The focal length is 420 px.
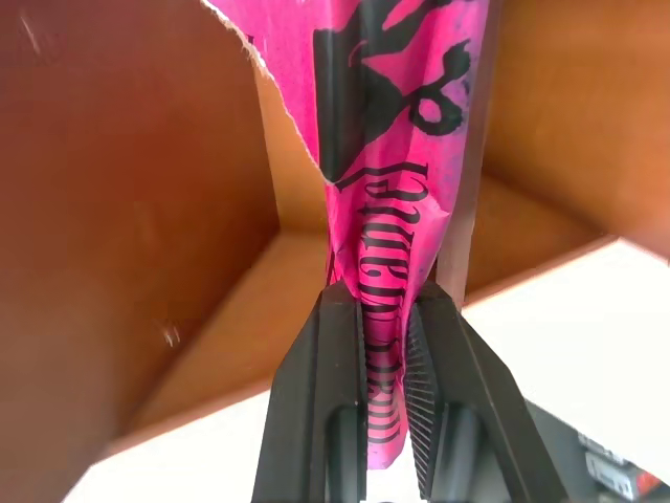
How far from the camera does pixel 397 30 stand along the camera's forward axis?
5.7cm

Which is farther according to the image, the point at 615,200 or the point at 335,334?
the point at 615,200

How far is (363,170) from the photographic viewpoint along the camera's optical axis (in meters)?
0.066

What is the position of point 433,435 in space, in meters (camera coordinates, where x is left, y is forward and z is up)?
(-0.015, 0.064, -0.029)

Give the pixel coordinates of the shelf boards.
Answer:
(126, 209)

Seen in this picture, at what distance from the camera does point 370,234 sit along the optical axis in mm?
73

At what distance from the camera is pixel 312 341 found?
7.1 cm

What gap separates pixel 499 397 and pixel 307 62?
0.058m

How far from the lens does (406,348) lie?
0.080 metres

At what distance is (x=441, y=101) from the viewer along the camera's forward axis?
2.41 inches

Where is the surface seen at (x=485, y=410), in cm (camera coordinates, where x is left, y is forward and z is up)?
(-2.2, 6.0, -2.3)

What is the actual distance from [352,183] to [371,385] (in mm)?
45

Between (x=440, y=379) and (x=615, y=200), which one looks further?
(x=615, y=200)

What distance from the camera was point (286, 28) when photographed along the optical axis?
60 mm

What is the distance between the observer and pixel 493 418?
0.195 ft

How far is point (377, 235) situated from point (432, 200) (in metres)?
0.011
